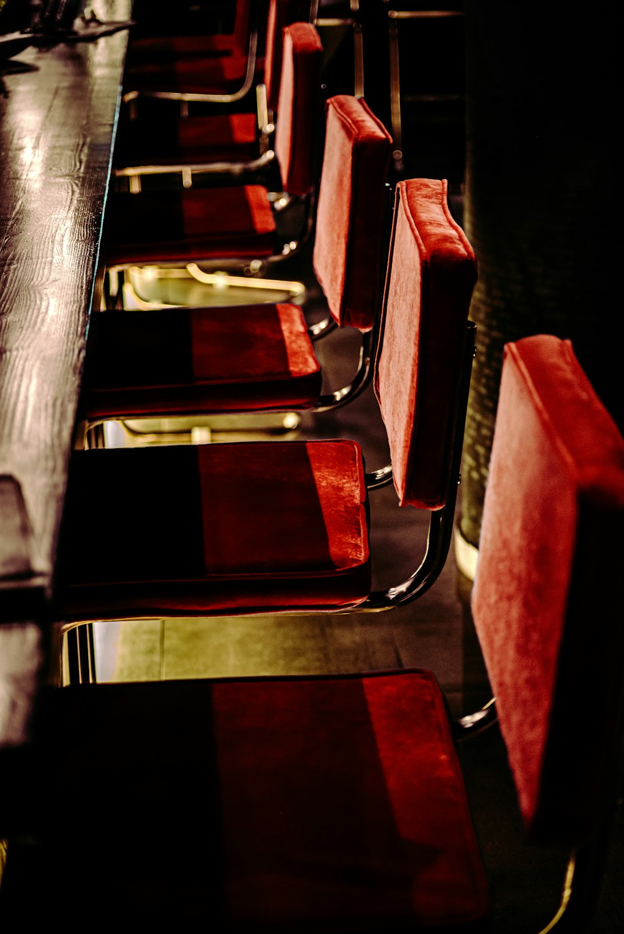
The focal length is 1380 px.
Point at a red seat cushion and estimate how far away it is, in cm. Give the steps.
Position in the image: (268, 802)
Edge pixels: (40, 775), (470, 827)
Apparent size = √((470 - 40)² + (827 - 775)²) = 433 px
Physical size ≈ 39.9 cm
Distance = focal length × physical size / apparent size = 1380 × 39.9 / 433 = 127.2 cm
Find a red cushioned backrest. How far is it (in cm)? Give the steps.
Position in the image: (422, 338)
Edge pixels: (419, 506), (428, 178)
Apparent size = √((428 - 419)² + (506 - 178)²) = 328 px
Physical size ≈ 33.7 cm
Distance = focal length × physical size / apparent size = 1380 × 33.7 / 328 = 141.8 cm
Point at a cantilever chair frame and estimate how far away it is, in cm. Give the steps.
Position in the image: (374, 598)
Edge pixels: (71, 680), (456, 497)
Apparent size = √((456 - 71)² + (680 - 497)²) = 426 px
Physical size ≈ 48.4 cm
Distance = focal length × physical size / apparent size = 1380 × 48.4 / 426 = 156.8 cm
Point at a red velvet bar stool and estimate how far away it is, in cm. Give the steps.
Position in the image: (289, 485)
Edge pixels: (68, 619), (472, 332)
Apparent size = √((472 - 68)² + (619 - 332)²) = 496 px
Physical size ≈ 53.4 cm
Distance = focal length × physical size / apparent size = 1380 × 53.4 / 496 = 148.6 cm
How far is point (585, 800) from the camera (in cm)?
112.8
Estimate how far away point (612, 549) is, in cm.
103.9
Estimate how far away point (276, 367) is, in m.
1.854
